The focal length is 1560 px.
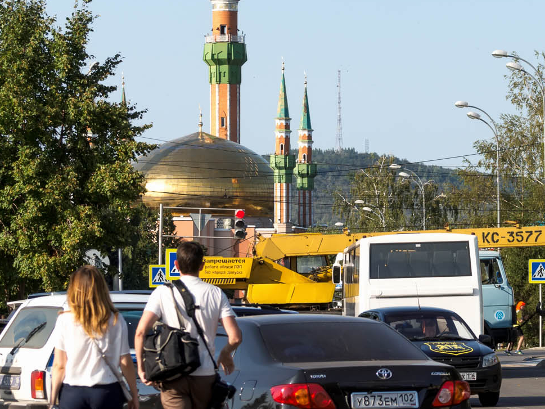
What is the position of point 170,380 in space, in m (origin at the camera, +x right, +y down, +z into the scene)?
(-0.65, 1.13, 10.01)

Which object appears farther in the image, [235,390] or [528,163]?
[528,163]

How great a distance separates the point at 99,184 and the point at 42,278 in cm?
275

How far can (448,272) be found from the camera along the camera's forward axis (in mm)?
34161

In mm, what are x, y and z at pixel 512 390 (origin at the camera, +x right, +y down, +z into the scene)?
(4712, 3663, 30348)

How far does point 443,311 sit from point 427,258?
8583mm

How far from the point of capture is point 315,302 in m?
50.2

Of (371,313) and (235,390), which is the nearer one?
(235,390)

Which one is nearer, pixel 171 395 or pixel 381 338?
pixel 171 395

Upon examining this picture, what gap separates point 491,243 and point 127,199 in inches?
537

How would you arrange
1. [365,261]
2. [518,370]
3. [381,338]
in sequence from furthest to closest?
[518,370]
[365,261]
[381,338]

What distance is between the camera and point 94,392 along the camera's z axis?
935 centimetres

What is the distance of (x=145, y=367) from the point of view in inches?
404

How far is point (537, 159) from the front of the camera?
70252 millimetres

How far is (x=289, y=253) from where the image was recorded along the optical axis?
167 ft

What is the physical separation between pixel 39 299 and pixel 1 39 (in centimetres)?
2444

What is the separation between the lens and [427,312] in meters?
25.6

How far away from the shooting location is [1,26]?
38605 millimetres

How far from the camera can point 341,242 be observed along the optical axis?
47770mm

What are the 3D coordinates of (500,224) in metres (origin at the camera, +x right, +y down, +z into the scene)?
(9.61, 0.84, 65.22)

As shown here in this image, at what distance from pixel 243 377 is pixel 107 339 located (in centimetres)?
218

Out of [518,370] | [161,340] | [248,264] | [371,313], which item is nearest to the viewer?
[161,340]

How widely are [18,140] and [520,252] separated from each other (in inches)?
1708
